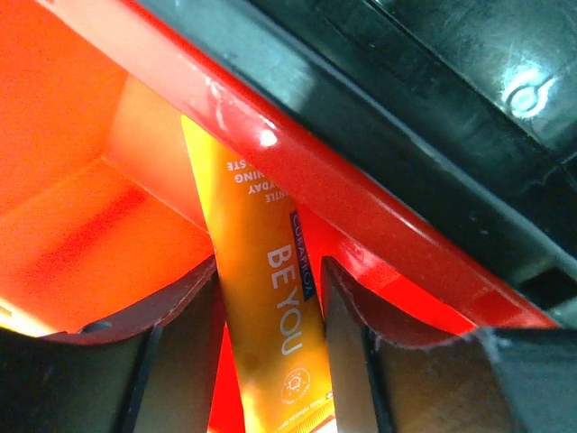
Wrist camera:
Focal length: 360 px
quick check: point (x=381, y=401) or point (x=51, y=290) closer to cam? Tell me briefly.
Of point (x=381, y=401) and point (x=51, y=290), the lower depth value goes to point (x=381, y=401).
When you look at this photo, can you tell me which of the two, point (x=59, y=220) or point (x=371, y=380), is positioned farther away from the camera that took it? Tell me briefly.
Ranking point (x=59, y=220) and point (x=371, y=380) by depth, the farther comes out as point (x=59, y=220).
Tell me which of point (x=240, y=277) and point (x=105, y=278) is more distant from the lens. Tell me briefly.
Of the two, point (x=240, y=277) and point (x=105, y=278), the farther is point (x=105, y=278).
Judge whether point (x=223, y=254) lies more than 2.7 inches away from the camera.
yep
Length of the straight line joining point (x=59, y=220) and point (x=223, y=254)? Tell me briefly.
distance from point (x=59, y=220) to point (x=223, y=254) is roughly 3.2 inches
